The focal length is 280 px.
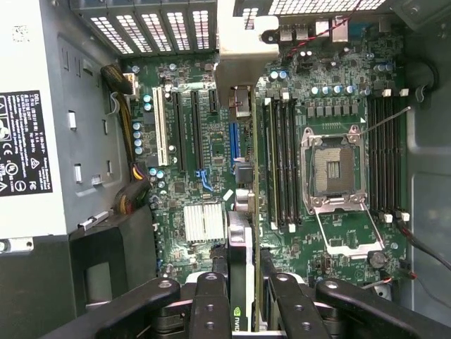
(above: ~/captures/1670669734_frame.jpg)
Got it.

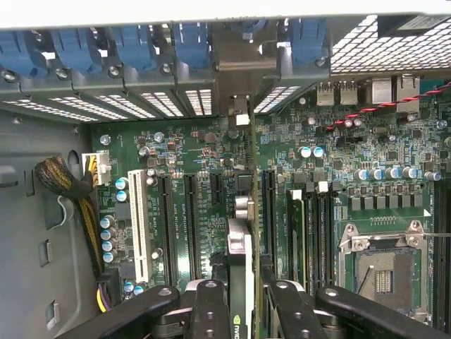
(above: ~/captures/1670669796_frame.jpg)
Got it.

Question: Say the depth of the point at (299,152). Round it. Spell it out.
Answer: Nine inches

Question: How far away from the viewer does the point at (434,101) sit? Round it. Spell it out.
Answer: Nine inches

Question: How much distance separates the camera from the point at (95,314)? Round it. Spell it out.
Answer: Nine inches

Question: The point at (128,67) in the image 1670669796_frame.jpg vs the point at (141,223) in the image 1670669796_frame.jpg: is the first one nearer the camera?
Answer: Yes

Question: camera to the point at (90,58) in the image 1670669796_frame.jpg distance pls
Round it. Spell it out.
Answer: Four inches

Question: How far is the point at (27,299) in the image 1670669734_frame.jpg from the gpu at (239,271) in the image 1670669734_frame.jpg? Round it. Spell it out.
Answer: Six inches

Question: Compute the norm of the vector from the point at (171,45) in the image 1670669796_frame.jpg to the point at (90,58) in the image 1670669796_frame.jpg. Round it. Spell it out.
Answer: One inch

